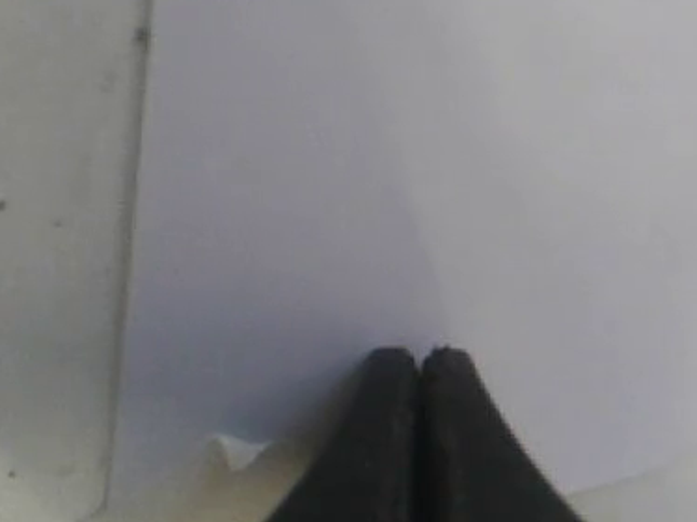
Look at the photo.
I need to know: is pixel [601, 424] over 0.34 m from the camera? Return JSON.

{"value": false}

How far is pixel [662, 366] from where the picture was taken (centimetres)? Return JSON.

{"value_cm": 15.9}

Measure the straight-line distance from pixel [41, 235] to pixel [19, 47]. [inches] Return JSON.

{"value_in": 0.8}

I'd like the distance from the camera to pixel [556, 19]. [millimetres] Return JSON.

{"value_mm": 126}

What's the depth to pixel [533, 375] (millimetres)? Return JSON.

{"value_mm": 145}

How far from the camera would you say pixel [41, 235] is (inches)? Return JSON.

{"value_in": 4.1}

